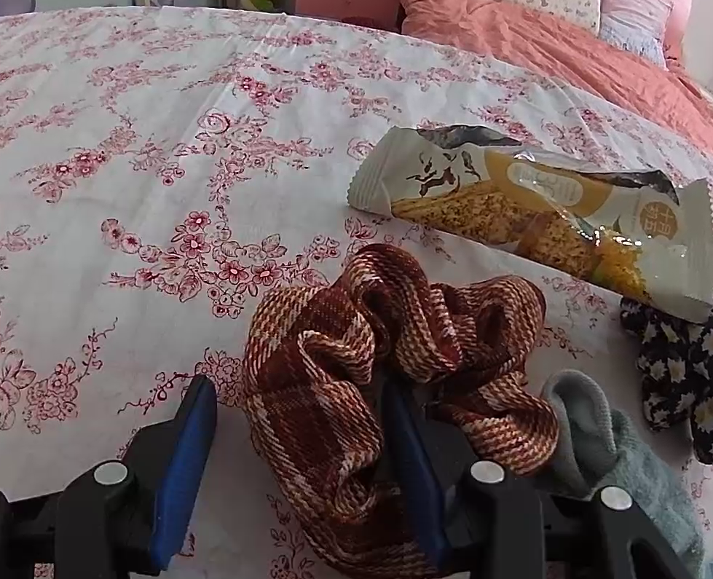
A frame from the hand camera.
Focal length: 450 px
[INFO] snack wrapper pixel: (536, 218)
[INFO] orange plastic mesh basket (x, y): orange plastic mesh basket not found
[INFO] point (127, 163) depth: 184mm
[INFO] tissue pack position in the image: can't see any tissue pack
[INFO] red plaid scrunchie pixel: (314, 409)
